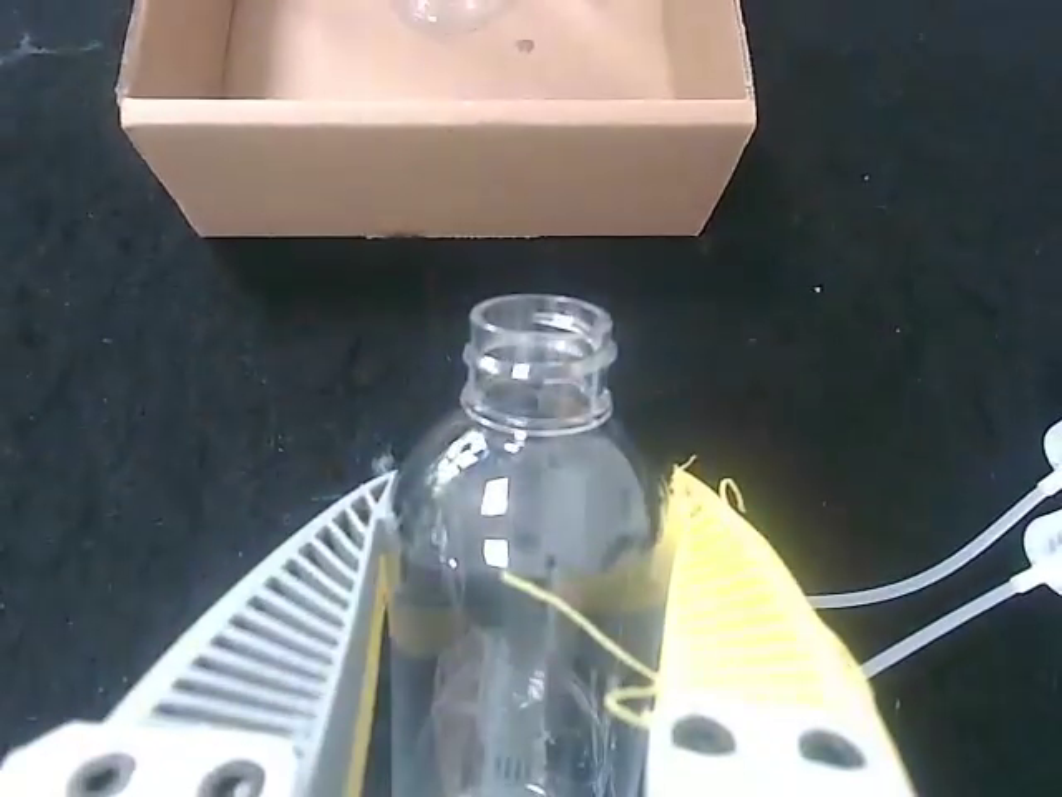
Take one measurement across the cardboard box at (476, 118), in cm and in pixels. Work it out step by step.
Real size ≈ 15.8 cm
Edge pixels: (120, 118), (755, 118)
Size in pixels = 755 - 120 = 635 px
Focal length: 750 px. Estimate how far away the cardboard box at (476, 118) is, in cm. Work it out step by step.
Distance from the camera = focal length · real size / size in pixels = 750 · 15.8 / 635 = 18.7 cm
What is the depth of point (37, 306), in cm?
23.2
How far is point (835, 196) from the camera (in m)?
0.259
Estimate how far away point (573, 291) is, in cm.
23.9
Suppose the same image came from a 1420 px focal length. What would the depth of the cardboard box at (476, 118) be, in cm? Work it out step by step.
Distance from the camera = focal length · real size / size in pixels = 1420 · 15.8 / 635 = 35.3 cm
